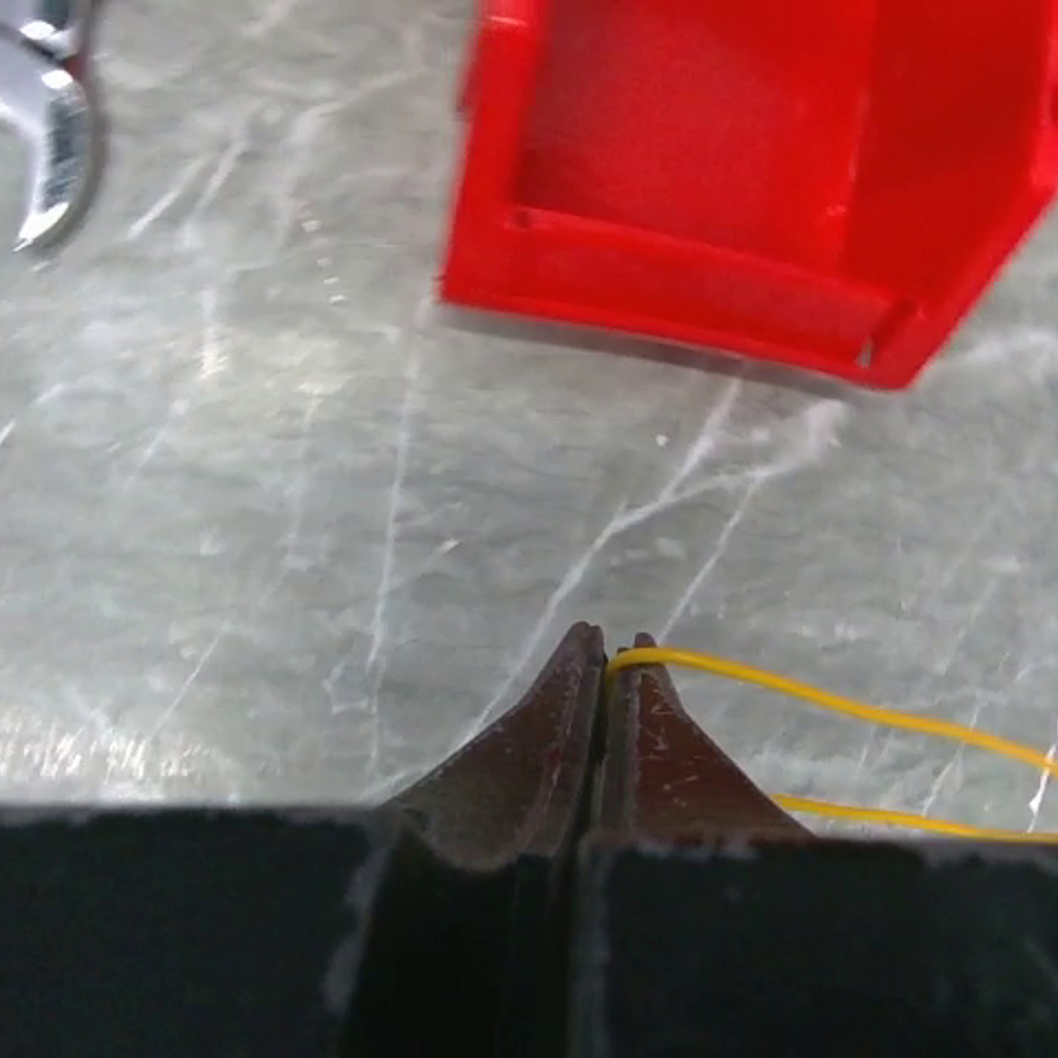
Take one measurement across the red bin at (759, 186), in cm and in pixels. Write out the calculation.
Physical size ~ 12.2 cm
Edge pixels: (459, 193), (1054, 193)
Apparent size = 1054 - 459 = 595 px
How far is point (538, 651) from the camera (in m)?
0.252
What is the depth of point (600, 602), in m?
0.256
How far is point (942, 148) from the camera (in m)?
0.228
